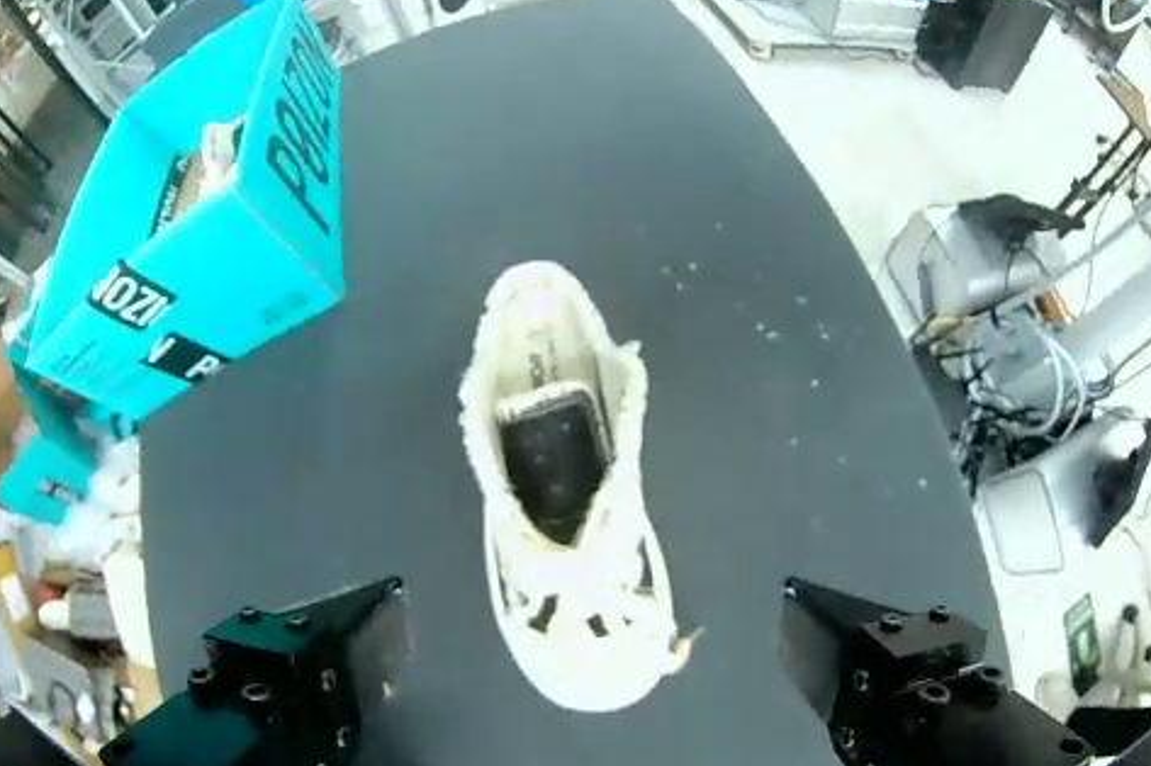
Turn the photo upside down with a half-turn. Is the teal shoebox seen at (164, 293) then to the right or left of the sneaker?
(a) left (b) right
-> (b)
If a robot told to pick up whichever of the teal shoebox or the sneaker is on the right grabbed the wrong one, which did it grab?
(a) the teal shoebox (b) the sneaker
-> (a)
